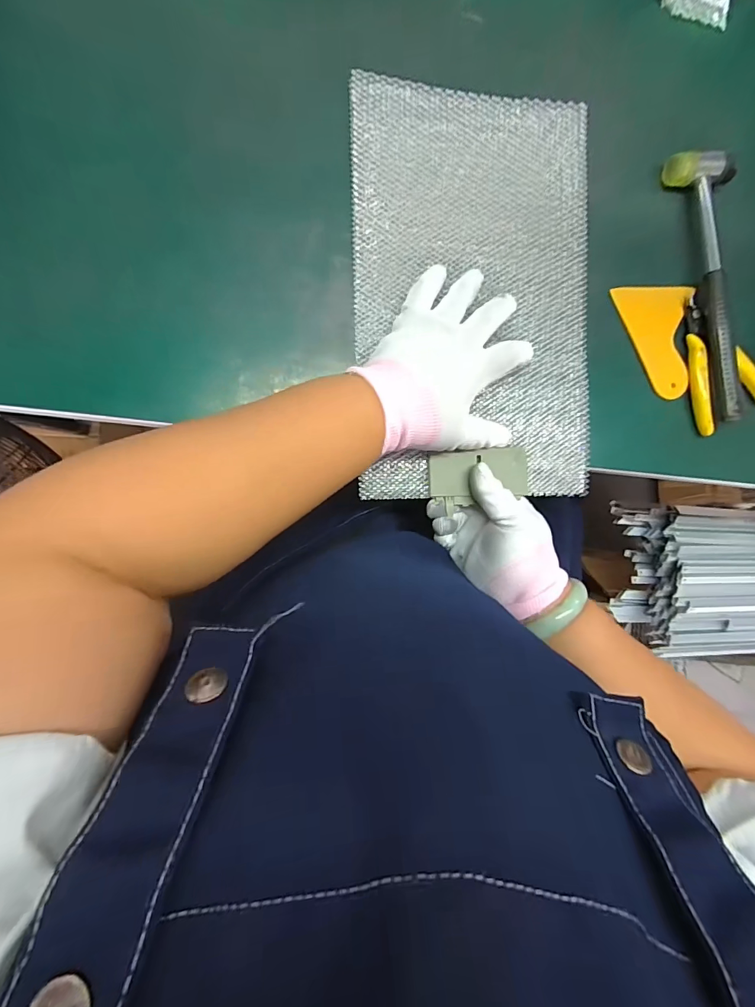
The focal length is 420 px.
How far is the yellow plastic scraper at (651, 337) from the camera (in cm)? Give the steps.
Edge pixels: (668, 286), (668, 401)
Actual size ≈ 10.4 cm
Size in the image = 401 - 286 = 115 px
Distance from the camera = focal length · actual size / size in the image = 420 · 10.4 / 115 = 38.0 cm
